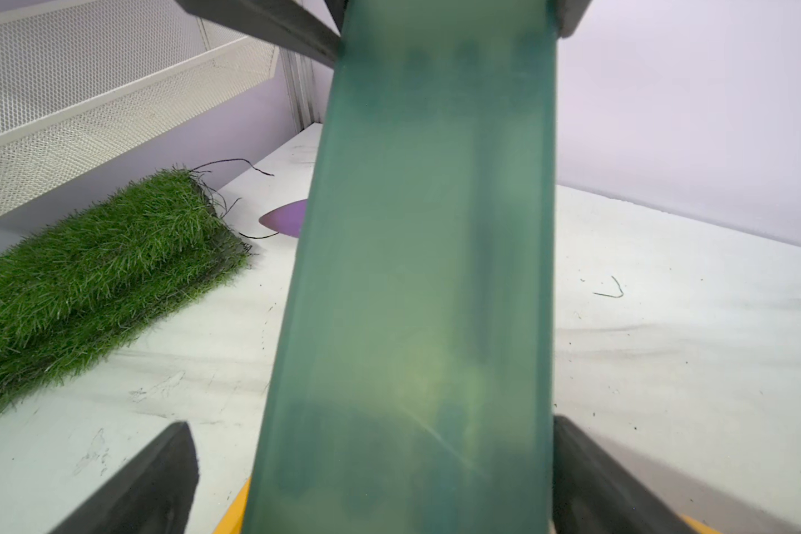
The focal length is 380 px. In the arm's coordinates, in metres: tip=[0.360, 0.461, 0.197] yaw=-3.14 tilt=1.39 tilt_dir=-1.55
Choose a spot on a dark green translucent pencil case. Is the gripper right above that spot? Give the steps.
Dark green translucent pencil case: at (418, 275)
Going straight down, the gripper lands at: (365, 439)
Gap right in the image ≈ 0.016 m
Gap up in the image ≈ 0.023 m
Image right, in the arm's axes = (cos(yaw), sin(yaw)) = (cos(-3.14), sin(-3.14)) = (-1.000, -0.002)
Image up, in the arm's axes = (-sin(yaw), cos(yaw)) = (0.002, -1.000)
Move = gap right × image right + gap up × image up = 0.016 × (-1.000, -0.002) + 0.023 × (0.002, -1.000) = (-0.016, -0.023) m
New position = tip + move = (0.360, 0.461) + (-0.016, -0.023) = (0.344, 0.438) m
Distance to move = √((-0.016)² + (-0.023)²) = 0.028 m
Lined up (within 0.02 m)? 0.028 ≥ 0.02, so no
